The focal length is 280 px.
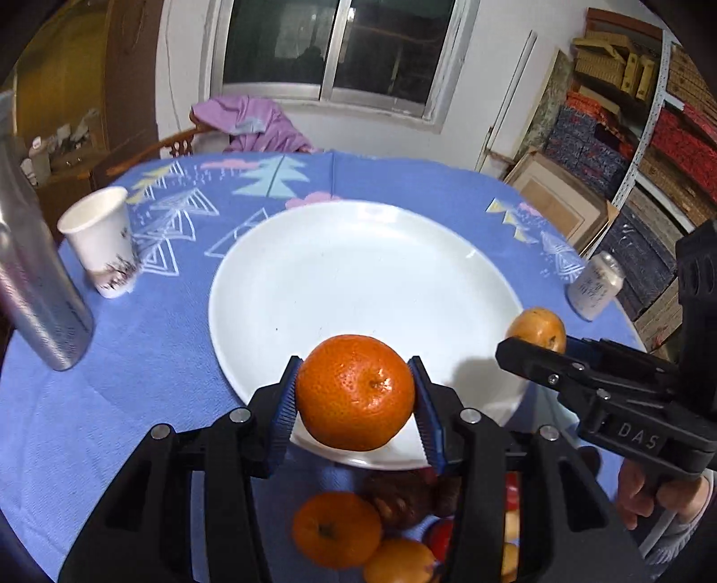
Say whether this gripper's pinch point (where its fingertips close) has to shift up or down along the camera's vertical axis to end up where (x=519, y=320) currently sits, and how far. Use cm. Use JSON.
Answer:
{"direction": "up", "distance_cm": 2.0}

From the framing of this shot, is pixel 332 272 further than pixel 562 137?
No

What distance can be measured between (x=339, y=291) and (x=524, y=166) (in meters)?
1.529

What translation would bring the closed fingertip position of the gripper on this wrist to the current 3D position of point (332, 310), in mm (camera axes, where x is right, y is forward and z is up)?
(-17, 91, 23)

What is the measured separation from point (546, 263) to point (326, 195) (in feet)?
1.191

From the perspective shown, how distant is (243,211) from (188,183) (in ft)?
0.422

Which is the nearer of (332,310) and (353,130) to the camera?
(332,310)

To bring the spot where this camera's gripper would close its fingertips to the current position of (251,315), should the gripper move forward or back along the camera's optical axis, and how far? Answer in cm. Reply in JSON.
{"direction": "forward", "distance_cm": 6.5}

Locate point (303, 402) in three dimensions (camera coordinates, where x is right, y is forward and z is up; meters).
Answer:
(-0.018, 0.092, -0.038)

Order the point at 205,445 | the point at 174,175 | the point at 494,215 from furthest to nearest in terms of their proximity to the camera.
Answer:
the point at 494,215, the point at 174,175, the point at 205,445

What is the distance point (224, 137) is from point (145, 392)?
1142 mm

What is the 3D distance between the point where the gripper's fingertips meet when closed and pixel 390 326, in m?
0.096

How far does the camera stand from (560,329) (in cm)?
12.4

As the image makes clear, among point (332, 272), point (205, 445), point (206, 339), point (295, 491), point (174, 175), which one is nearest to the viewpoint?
point (205, 445)

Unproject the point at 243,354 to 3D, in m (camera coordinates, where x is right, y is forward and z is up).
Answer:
(-0.072, 0.165, -0.038)

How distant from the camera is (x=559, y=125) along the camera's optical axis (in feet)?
3.303

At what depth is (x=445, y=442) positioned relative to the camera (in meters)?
0.069

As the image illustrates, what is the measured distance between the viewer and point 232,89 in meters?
0.957

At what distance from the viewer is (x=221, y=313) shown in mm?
169

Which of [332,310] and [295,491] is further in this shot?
[332,310]

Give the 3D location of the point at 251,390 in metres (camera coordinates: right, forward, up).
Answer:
(-0.057, 0.139, -0.053)

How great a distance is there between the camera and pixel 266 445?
68 millimetres

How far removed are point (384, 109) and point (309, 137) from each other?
0.413 m

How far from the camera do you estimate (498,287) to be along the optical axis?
24.2cm

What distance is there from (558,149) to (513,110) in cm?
34.1

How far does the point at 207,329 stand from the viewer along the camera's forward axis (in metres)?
0.191

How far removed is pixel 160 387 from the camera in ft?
0.494
